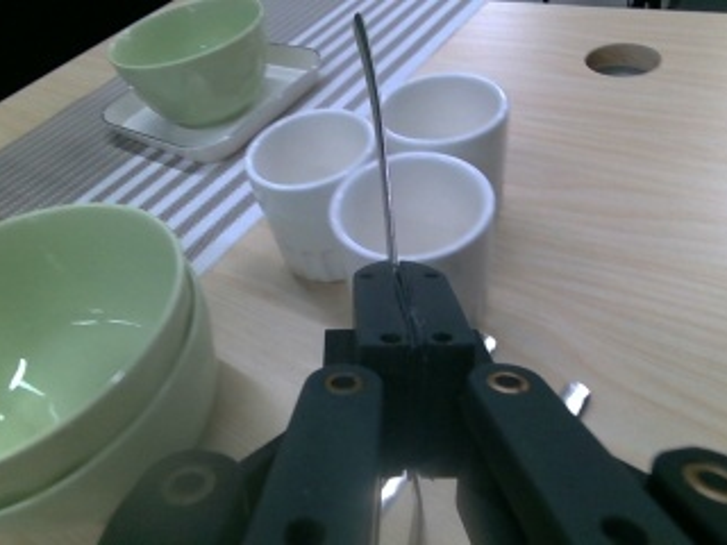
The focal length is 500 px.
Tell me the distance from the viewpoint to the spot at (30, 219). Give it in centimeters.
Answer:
20.3 cm
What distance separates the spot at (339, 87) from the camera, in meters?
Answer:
0.400 m
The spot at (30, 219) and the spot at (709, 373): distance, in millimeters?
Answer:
285 mm
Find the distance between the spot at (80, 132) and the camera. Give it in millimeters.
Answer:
428 mm
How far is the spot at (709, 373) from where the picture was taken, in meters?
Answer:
0.199 m
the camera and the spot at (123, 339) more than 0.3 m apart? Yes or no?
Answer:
no
